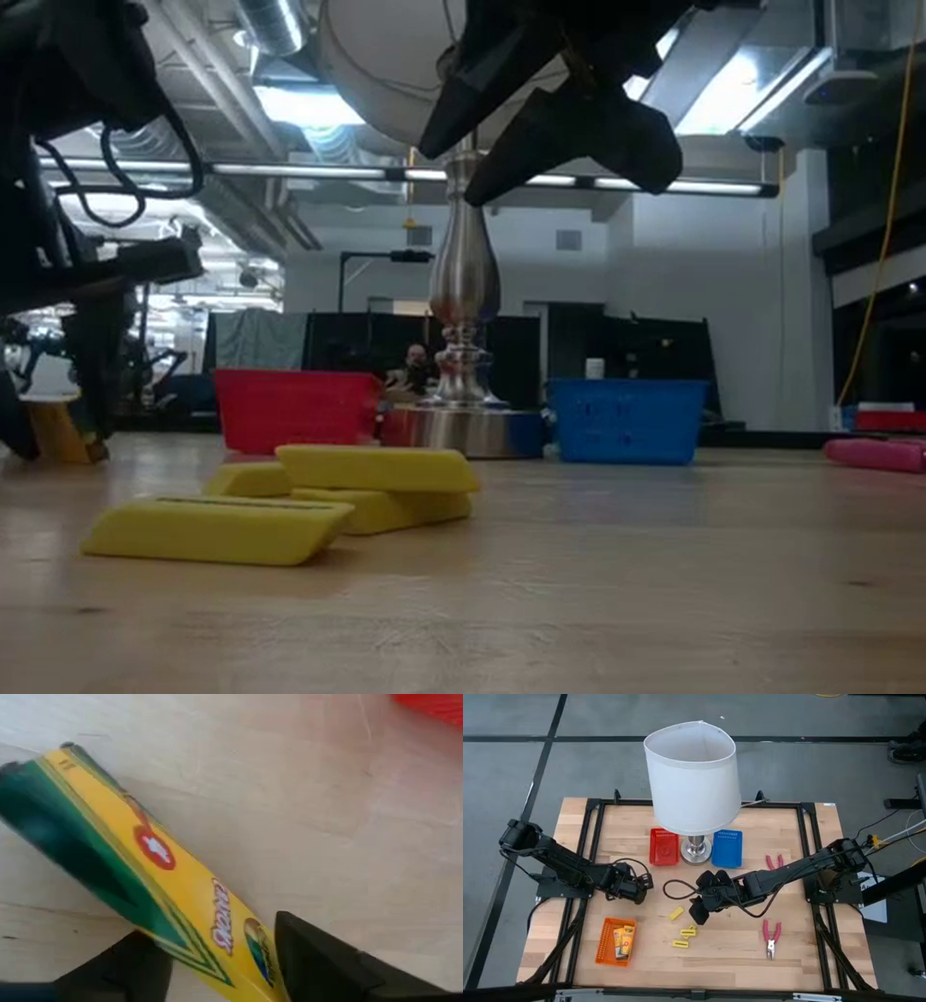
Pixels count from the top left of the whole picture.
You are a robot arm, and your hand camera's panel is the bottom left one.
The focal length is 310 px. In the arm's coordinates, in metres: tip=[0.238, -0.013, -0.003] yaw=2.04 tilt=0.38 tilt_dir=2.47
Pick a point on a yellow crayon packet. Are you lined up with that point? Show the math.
Yellow crayon packet: at (163, 900)
Spot straight below the gripper: (223, 923)
Offset right in the image ≈ -0.029 m
Offset up in the image ≈ 0.019 m
Image right, in the arm's axes = (cos(yaw), sin(yaw)) = (cos(2.04), sin(2.04)) = (-0.452, 0.892)
Image up, in the arm's axes = (-sin(yaw), cos(yaw)) = (-0.892, -0.452)
Move = offset right × image right + offset up × image up = -0.029 × (-0.452, 0.892) + 0.019 × (-0.892, -0.452) = (-0.004, -0.034) m
Goal = tip + move = (0.238, -0.013) + (-0.004, -0.034) = (0.234, -0.047) m
Distance to move = √((-0.004)² + (-0.034)²) = 0.034 m
Lined up (within 0.02 m)? 0.034 ≥ 0.02, so no
